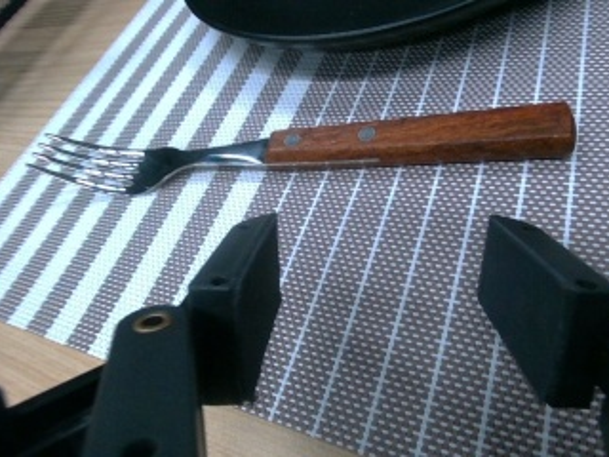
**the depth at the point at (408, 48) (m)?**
0.165 m.

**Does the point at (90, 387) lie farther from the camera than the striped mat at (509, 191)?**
No.

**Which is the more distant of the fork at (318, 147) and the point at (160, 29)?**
The point at (160, 29).

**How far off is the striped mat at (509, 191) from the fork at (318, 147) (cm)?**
6.2 cm.

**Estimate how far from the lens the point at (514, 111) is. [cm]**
11.8 cm.

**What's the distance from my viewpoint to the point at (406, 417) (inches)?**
3.8 in.

